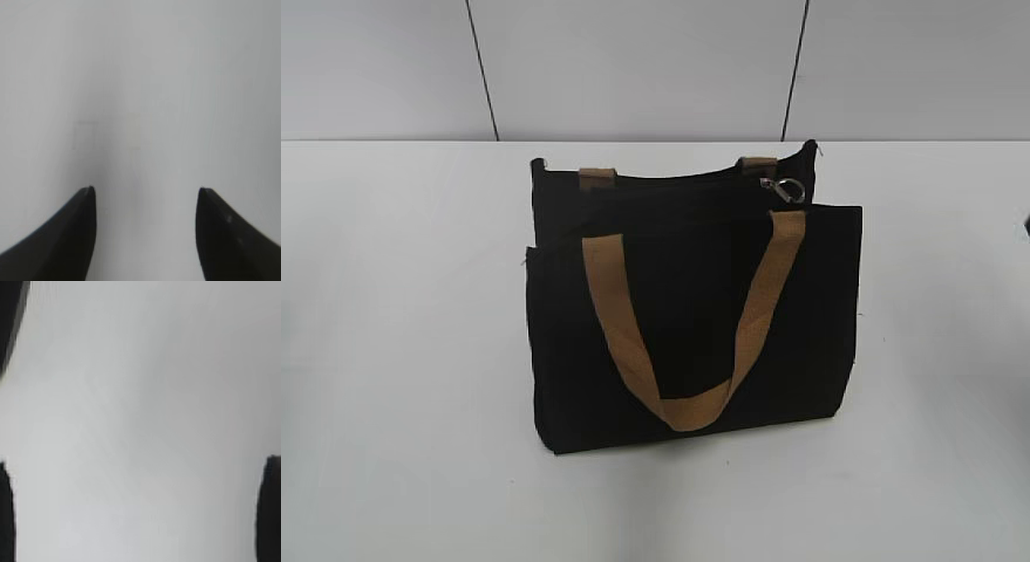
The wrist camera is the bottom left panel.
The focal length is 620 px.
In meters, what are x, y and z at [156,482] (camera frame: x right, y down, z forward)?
(0.008, 0.033, 0.333)

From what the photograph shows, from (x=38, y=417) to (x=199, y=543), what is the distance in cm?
10.9

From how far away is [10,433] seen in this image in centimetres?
33.4

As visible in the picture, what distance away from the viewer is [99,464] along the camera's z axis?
33.4 centimetres

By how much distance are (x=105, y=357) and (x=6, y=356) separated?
5.3cm

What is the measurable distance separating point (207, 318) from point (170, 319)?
20 mm

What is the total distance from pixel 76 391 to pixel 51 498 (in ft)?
0.191

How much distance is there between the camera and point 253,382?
0.329m

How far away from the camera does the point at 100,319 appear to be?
330 mm

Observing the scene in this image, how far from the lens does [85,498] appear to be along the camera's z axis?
335mm

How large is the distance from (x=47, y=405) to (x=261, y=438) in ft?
0.378

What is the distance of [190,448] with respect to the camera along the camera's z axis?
332 millimetres

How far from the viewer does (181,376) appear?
0.330m

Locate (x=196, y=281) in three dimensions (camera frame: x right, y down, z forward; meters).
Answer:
(0.030, -0.075, 0.327)

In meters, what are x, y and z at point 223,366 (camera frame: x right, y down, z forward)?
(0.044, -0.029, 0.329)

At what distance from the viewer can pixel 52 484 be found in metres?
0.335

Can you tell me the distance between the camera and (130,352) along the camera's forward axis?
1.084ft

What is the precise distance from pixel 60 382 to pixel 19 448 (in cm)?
4.1
